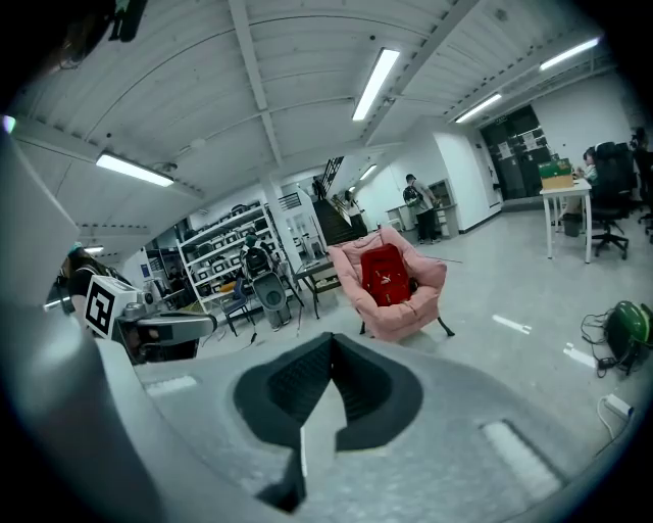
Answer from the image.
<question>please estimate depth for the point at (390,192)
Answer in metres. Roughly is fine.</question>
<answer>4.9</answer>
<question>Is it the point at (328,233) or the spot @ (385,275) that's closer to the camera?</question>
<answer>spot @ (385,275)</answer>
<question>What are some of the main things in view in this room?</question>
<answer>There is a padded chair with a red bag on it, metal shelving, a white table, office chairs, ceiling lights and a few people.</answer>
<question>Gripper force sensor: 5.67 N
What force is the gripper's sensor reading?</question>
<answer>5.67 N</answer>
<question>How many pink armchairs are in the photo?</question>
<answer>Just one</answer>
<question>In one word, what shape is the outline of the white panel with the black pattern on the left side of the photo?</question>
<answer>Square</answer>
